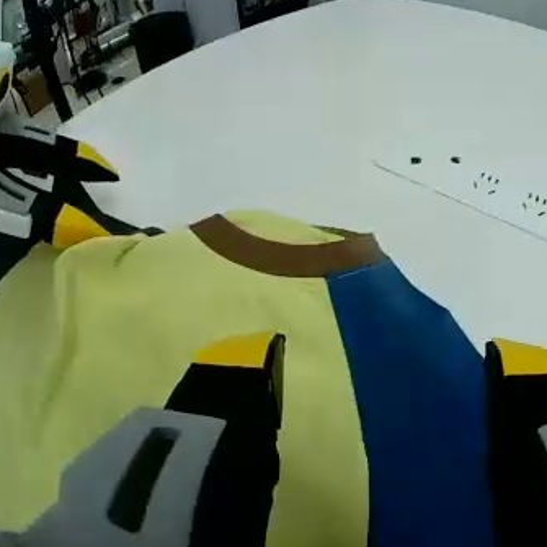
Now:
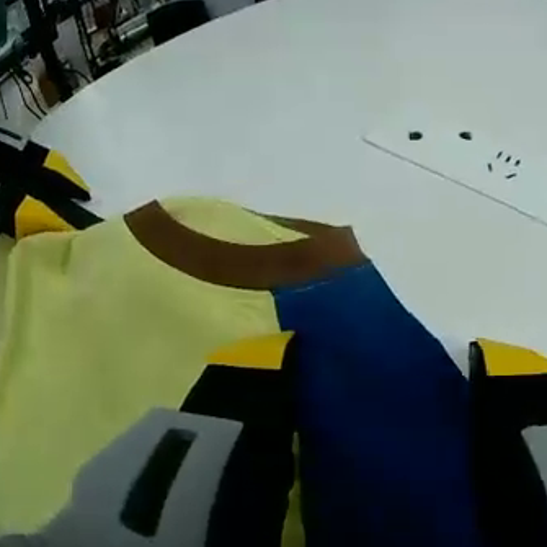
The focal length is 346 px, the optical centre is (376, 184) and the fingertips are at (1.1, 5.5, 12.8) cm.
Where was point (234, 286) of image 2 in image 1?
[294, 276]
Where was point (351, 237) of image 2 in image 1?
[374, 241]
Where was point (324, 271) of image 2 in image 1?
[358, 264]
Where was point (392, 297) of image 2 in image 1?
[412, 289]
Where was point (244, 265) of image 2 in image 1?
[298, 261]
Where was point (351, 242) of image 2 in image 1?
[374, 244]
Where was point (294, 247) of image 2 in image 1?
[336, 246]
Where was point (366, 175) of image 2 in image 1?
[378, 193]
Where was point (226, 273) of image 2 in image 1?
[284, 268]
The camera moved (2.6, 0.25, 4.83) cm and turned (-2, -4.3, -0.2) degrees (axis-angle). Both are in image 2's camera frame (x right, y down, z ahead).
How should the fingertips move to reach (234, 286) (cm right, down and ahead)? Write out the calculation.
In image 1: (294, 276)
Lens distortion: too large to triangulate
Depth by eye ≈ 13.3 cm
Right of the camera ≈ -6.0 cm
Down from the camera ≈ 4.3 cm
From the fingertips = (right, down, depth) − fingertips = (-6.0, 4.3, 13.3) − (1.1, 5.5, 12.8) = (-7.1, -1.2, 0.5) cm
Between the fingers? no
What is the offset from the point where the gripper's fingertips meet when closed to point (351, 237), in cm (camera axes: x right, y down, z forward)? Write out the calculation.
In image 1: (374, 241)
Lens distortion: small
Corrected for the turn = (374, 241) rotated by (2, 4.3, 0.2) degrees = (400, 229)
Disparity in x = 400 − 351 = 49 px
Pixels from centre = 400 − 376 = 24 px
Depth = (focal length × move right − pixels from centre × move ahead) ÷ disparity = (346 × 2.6 − 24 × 4.83) ÷ 49 = (899.6 − 115.92) ÷ 49 = 783.68 ÷ 49 = 16.0 cm
Right of the camera = (x − centre x) × depth ÷ focal length = (351 − 376) × 16.0 ÷ 346 = -1.2 cm
Down from the camera = (y − centre y) × depth ÷ focal length = (237 − 184) × 16.0 ÷ 346 = 2.5 cm
From the fingertips = (right, down, depth) − fingertips = (-1.2, 2.5, 16.0) − (1.1, 5.5, 12.8) = (-2.3, -3.0, 3.2) cm
Between the fingers? no
